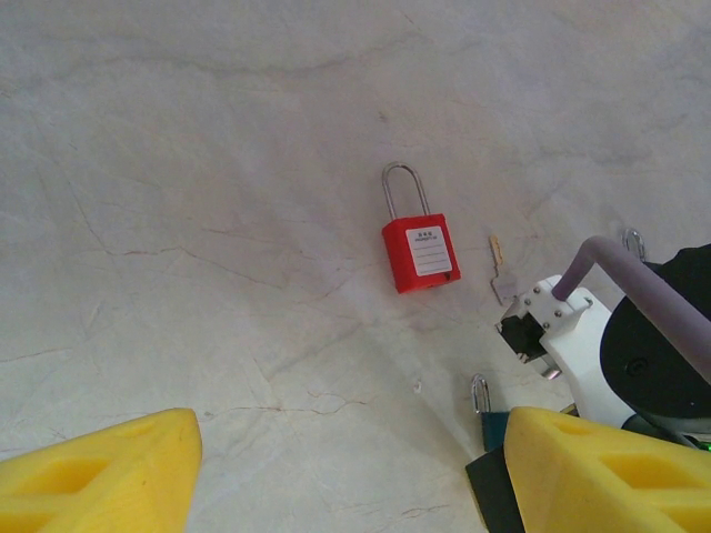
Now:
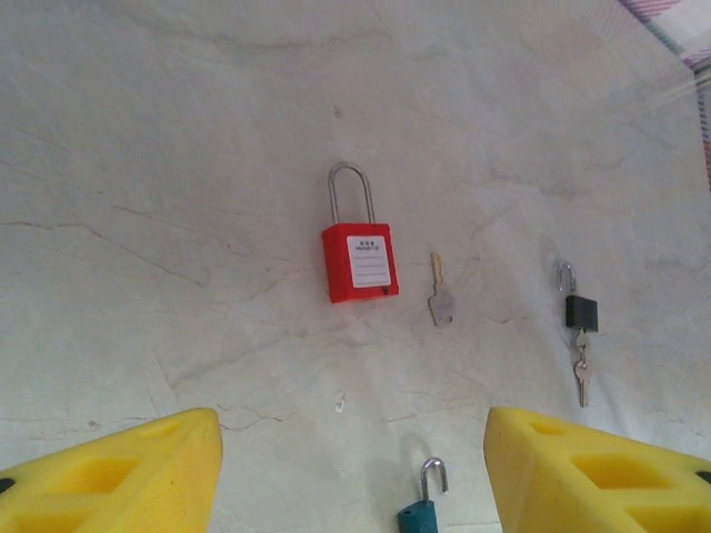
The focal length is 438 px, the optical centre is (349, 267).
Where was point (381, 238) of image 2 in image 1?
[438, 227]
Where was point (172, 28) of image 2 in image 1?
[230, 68]
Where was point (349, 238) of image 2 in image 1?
[407, 231]
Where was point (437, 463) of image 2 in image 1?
hidden
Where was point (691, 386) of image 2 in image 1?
out of view
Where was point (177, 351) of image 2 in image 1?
[268, 348]
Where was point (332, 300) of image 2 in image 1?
[399, 290]
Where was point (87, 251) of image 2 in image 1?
[186, 269]
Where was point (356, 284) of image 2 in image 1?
[419, 273]
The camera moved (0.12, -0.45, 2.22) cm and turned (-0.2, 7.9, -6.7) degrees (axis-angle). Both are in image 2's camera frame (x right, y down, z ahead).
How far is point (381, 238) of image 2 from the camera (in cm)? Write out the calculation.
Same point in image 1: (438, 227)
Lens distortion: small
Corrected for the turn = (438, 227) rotated by (0.2, -7.9, 6.7) degrees = (381, 233)
Disparity in y = 233 − 238 = -5 px, too small to triangulate
Depth by eye ≈ 26.6 cm
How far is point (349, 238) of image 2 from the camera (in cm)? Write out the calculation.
Same point in image 1: (407, 231)
Lens distortion: small
Corrected for the turn = (407, 231) rotated by (0.2, -7.9, 6.7) degrees = (350, 233)
Disparity in y = 233 − 238 = -5 px, too small to triangulate
Depth by eye ≈ 25.4 cm
